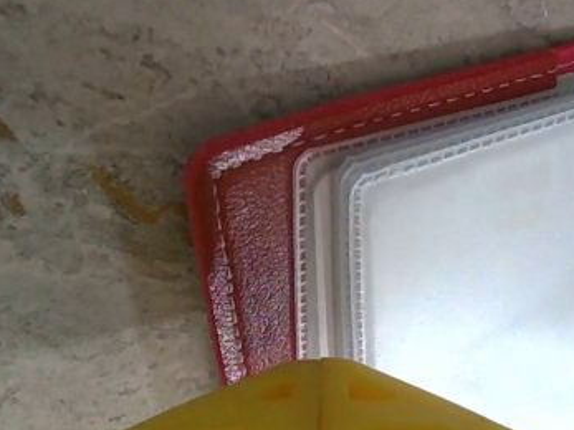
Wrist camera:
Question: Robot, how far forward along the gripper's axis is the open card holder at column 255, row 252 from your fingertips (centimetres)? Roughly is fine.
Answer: That'd be 1 centimetre.

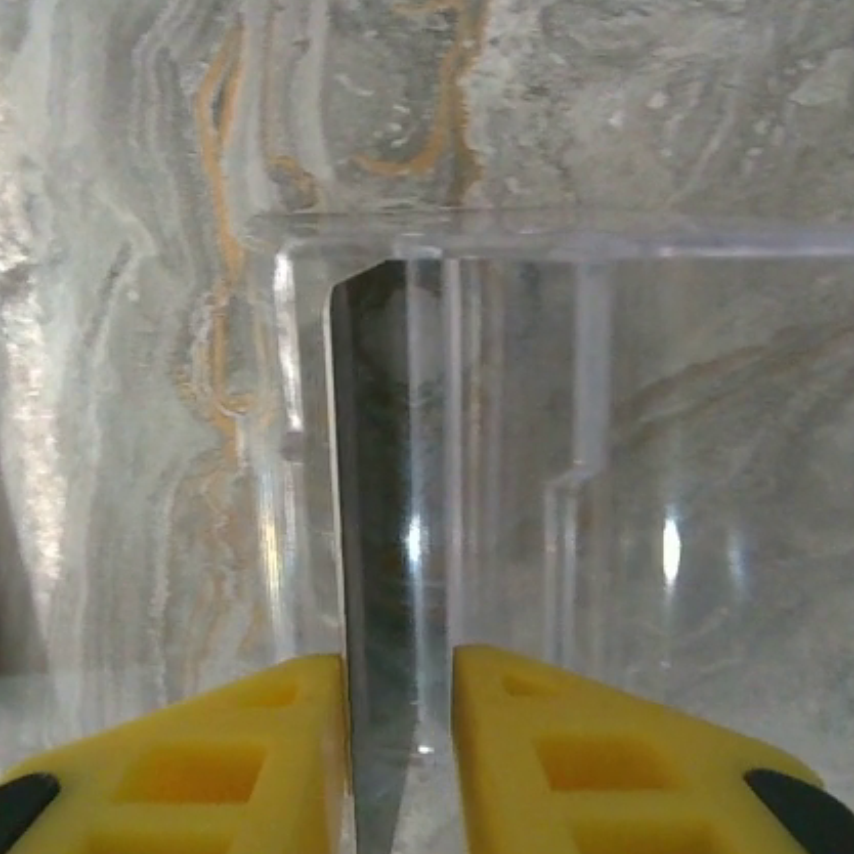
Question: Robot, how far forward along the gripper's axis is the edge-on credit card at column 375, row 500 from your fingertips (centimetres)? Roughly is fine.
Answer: That'd be 5 centimetres.

